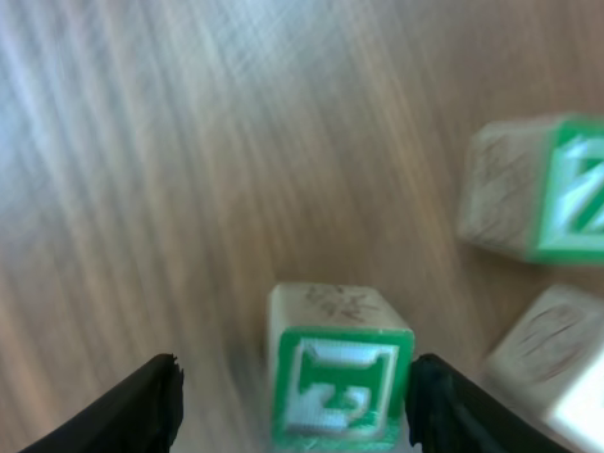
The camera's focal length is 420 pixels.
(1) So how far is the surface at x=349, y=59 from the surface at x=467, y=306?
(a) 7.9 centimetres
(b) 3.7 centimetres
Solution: (a) 7.9 centimetres
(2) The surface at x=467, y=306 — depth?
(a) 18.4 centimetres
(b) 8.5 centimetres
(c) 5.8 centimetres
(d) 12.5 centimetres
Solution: (d) 12.5 centimetres
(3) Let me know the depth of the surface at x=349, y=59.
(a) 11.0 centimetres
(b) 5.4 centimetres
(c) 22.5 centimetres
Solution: (a) 11.0 centimetres
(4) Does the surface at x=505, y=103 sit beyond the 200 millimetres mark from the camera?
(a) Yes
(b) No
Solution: (b) No
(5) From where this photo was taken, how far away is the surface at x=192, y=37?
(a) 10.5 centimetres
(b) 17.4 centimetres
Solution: (a) 10.5 centimetres
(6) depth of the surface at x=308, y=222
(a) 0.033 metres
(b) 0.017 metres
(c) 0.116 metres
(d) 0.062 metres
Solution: (c) 0.116 metres
